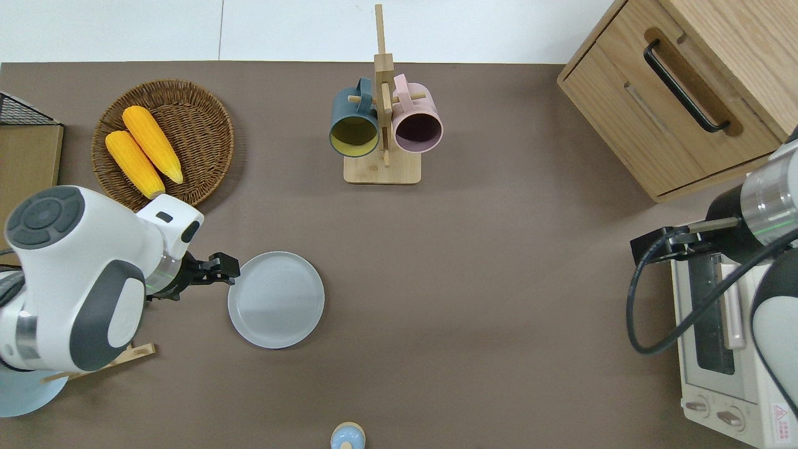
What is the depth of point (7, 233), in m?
0.39
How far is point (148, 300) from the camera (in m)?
0.66
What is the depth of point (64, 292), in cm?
39.4
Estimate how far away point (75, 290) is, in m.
0.40
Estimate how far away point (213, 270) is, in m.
0.67
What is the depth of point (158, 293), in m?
0.57
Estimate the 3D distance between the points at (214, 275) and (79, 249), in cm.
27.0
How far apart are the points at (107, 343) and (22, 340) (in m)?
0.07
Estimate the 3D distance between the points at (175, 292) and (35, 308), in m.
0.20
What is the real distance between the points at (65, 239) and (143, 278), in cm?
9.2
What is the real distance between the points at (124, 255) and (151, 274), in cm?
6.3
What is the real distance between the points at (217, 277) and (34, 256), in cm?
29.0
